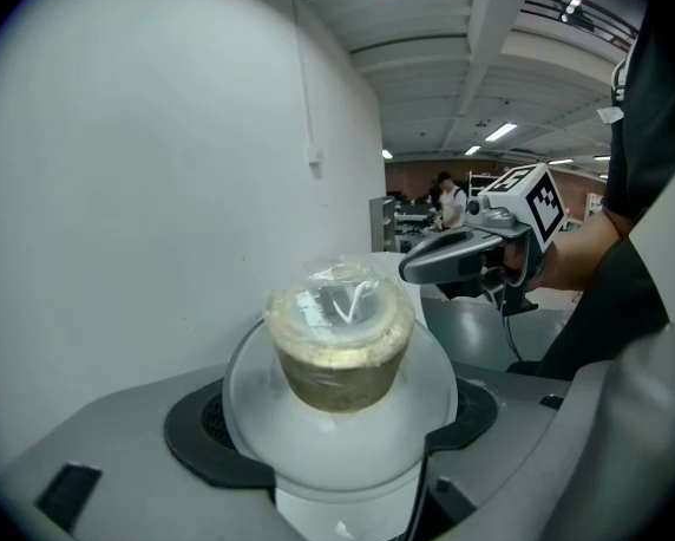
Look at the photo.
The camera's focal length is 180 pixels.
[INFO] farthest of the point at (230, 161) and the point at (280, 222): point at (280, 222)
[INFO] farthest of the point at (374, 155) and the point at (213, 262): point at (374, 155)
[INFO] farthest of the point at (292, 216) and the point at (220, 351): point at (292, 216)
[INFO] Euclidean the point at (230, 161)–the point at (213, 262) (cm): 31.3
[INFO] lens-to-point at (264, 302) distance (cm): 63.2
